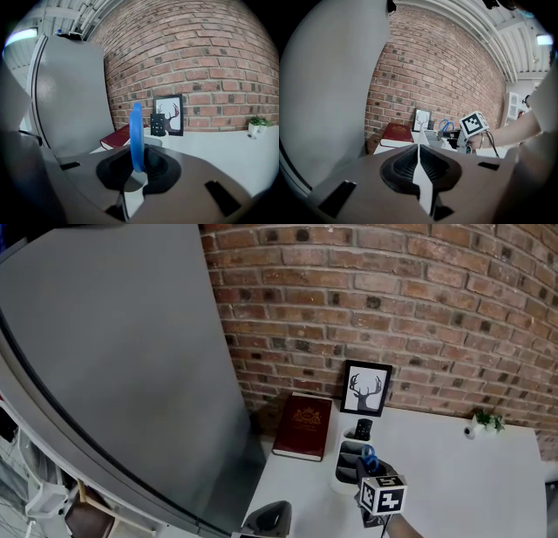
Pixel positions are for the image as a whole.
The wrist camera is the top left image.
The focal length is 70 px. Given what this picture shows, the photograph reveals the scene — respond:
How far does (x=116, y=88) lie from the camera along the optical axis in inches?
20.87

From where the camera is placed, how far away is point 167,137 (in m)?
0.150

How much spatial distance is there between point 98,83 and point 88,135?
0.395m

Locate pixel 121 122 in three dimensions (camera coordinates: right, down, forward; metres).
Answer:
(-0.169, 0.098, 0.594)

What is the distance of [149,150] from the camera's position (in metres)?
0.085

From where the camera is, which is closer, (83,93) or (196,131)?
(196,131)

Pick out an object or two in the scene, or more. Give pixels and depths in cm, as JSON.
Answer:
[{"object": "black remote", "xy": [158, 123], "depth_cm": 17.3}]

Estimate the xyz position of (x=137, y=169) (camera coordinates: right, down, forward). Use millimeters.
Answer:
(-3, 83, 77)

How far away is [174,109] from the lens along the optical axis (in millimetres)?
305

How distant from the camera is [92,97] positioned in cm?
41.8

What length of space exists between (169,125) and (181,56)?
1.192 feet

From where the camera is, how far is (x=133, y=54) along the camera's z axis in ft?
1.228

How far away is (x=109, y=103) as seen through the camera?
2.104 feet

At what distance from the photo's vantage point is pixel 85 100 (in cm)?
37.5

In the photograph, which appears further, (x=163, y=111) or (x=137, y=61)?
(x=137, y=61)

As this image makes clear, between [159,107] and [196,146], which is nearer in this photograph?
[196,146]

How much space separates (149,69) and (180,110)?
0.960 ft

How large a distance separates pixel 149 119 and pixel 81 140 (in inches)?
18.87
